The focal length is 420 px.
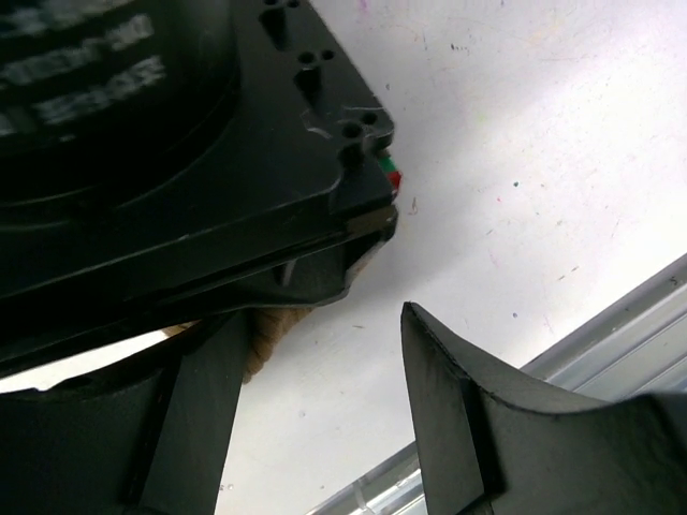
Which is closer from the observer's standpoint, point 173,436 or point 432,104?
point 173,436

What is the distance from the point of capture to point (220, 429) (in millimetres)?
116

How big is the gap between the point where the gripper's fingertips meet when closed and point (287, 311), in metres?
0.015

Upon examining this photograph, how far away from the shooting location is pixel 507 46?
16.3 centimetres

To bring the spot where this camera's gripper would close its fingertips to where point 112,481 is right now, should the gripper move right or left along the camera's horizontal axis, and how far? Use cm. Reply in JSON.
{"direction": "left", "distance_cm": 3.0}

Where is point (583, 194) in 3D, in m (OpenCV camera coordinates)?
(0.111, -0.030, 0.192)

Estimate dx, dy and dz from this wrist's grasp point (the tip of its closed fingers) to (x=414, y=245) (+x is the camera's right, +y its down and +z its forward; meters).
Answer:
(0.038, -0.024, 0.033)

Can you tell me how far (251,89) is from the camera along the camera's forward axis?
71mm

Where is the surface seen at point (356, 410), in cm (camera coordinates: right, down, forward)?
(0.7, 7.3, 20.5)

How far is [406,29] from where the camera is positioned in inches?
6.04

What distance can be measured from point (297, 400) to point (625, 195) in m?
0.183

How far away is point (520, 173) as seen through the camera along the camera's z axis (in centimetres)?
18.2

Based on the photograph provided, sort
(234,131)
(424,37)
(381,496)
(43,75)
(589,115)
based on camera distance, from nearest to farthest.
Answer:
(43,75) → (234,131) → (424,37) → (589,115) → (381,496)

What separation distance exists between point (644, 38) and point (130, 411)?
0.226m

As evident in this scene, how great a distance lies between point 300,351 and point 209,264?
130 millimetres

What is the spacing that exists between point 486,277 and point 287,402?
11.0 cm

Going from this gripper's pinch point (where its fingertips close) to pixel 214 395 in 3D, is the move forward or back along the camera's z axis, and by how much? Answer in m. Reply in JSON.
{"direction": "back", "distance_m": 0.041}

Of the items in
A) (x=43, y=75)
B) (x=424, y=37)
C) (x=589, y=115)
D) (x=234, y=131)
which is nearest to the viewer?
(x=43, y=75)

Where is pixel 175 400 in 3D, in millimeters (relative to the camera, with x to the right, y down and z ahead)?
(-34, 29, 85)

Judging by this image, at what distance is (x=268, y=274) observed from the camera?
0.118 metres

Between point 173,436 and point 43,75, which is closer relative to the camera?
point 43,75

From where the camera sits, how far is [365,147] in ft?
0.229

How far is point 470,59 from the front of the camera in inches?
6.37

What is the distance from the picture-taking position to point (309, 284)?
13.5 cm

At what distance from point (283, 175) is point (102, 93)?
0.082 ft

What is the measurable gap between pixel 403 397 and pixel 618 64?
0.581 ft

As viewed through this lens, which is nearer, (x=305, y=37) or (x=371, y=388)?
(x=305, y=37)
